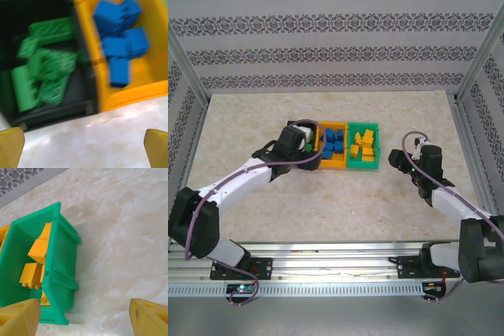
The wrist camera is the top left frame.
Seen from the camera, the black bin near column 1, row 112 lies at a depth of 6.1 inches.
The approach-axis offset between the TCP and the yellow-orange bin near column 141, row 92 is 4.0 inches.
The lateral shift required before the jaws line up with the black bin near column 1, row 112 is 3.7 inches left.
I need to move sideways to line up with the yellow-orange bin near column 141, row 92, and the move is 3.2 inches right.
